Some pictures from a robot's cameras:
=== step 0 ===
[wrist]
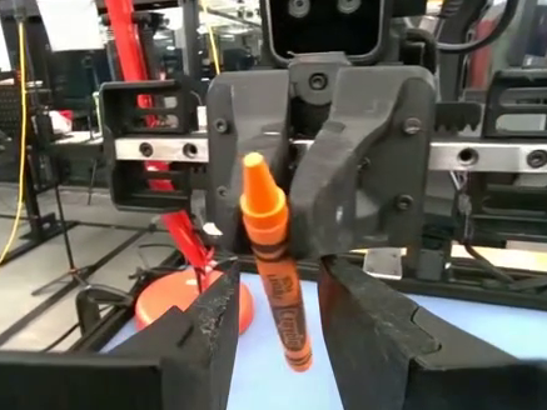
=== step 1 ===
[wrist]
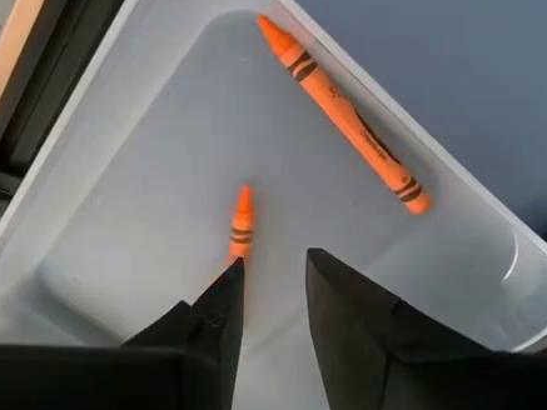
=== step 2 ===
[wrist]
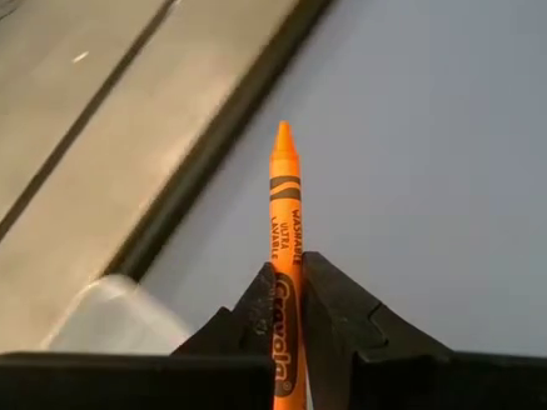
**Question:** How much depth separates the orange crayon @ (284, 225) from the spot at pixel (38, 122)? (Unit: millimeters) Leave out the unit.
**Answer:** 1537

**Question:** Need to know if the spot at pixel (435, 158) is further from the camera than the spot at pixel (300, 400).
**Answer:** Yes

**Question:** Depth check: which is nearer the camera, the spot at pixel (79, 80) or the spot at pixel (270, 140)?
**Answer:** spot at pixel (270, 140)

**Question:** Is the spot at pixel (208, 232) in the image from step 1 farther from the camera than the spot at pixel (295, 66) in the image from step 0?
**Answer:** Yes

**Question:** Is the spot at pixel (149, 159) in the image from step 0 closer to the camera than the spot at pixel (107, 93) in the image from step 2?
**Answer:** Yes

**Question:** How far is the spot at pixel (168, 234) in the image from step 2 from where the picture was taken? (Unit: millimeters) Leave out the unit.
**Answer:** 274

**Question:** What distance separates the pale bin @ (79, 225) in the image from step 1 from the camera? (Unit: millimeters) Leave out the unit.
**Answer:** 178

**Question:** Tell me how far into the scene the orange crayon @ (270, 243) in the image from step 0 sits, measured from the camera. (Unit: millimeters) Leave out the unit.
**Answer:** 76

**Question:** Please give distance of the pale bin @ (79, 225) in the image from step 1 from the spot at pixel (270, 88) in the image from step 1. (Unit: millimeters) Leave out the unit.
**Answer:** 106

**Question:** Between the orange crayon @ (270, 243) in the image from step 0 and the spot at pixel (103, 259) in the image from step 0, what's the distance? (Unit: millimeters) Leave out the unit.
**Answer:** 2733

